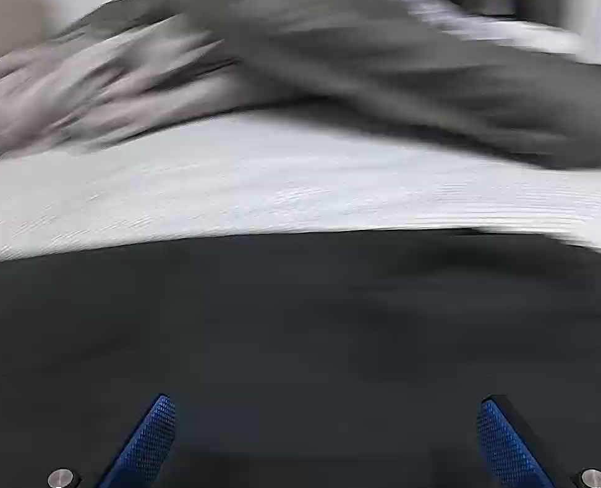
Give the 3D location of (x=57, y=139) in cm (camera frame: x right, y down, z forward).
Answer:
(-49.2, -22.5, 63.6)

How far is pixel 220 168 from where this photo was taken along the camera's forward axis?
0.433 meters

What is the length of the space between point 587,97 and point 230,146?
497 mm

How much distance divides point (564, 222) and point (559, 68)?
264mm

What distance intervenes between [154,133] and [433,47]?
0.436 metres

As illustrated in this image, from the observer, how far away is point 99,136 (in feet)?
1.988

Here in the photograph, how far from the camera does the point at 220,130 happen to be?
53.0cm

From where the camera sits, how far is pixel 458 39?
418 millimetres

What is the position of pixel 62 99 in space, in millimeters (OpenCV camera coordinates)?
(-479, -304, 616)

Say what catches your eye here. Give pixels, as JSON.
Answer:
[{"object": "pants", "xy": [278, 351]}]

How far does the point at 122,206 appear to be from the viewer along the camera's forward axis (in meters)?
0.397

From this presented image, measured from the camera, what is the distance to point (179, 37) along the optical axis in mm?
578

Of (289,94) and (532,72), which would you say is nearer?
(532,72)

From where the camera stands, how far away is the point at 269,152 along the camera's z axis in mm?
450

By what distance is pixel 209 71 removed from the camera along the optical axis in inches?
23.26

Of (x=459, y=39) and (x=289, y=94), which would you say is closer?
(x=459, y=39)

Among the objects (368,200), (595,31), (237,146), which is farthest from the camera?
(595,31)

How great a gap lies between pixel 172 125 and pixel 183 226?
1.048ft
